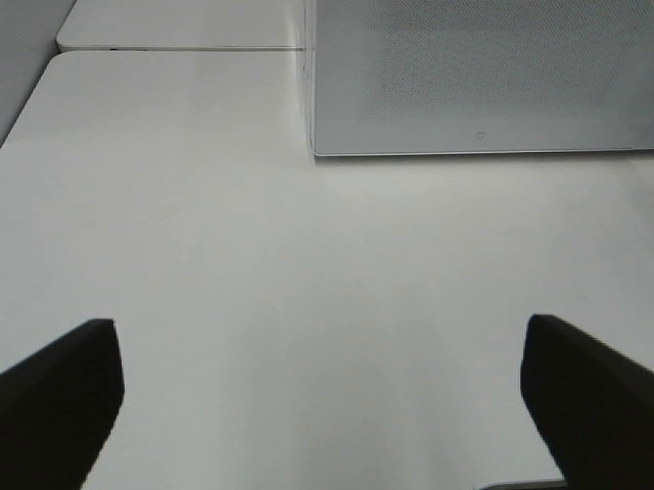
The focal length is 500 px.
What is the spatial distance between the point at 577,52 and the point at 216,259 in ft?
1.21

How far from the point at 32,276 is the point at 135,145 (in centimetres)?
18.2

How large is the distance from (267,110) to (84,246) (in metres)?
0.26

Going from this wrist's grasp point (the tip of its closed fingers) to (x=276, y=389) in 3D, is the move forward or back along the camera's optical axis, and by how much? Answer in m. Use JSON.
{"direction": "forward", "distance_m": 0.254}

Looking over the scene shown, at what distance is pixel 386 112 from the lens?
1.595 feet

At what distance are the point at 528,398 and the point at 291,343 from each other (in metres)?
0.29

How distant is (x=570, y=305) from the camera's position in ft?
1.39

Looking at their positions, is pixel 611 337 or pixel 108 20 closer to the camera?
pixel 611 337

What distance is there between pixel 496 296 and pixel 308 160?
0.778ft

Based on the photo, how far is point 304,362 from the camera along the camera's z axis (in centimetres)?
38.9

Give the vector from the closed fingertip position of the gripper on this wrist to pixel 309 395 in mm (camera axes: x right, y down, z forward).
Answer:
(-12, 95, 251)

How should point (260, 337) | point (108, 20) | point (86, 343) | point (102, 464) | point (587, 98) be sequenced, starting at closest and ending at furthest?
point (86, 343)
point (102, 464)
point (260, 337)
point (587, 98)
point (108, 20)

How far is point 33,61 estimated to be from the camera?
64.1cm

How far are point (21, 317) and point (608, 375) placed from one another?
17.40 inches

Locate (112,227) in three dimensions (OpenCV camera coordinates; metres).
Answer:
(-0.201, 0.004, 0.480)

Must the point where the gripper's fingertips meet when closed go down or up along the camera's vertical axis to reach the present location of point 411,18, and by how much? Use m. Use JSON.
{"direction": "up", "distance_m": 0.199}

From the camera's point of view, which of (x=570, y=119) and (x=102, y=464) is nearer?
(x=102, y=464)

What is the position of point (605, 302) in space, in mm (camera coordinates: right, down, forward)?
(234, 67, 424)

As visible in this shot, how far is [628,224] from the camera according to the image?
1.579 feet

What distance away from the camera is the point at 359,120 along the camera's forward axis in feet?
1.61

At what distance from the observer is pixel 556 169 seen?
53.1 cm

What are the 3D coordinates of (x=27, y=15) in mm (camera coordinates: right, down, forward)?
(-368, -256, 628)

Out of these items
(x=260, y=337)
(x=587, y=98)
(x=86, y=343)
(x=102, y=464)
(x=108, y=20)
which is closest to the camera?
(x=86, y=343)

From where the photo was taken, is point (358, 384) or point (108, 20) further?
point (108, 20)

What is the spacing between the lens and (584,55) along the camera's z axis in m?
0.45

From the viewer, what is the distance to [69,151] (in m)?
0.55

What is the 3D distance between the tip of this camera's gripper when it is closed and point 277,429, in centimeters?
26.2
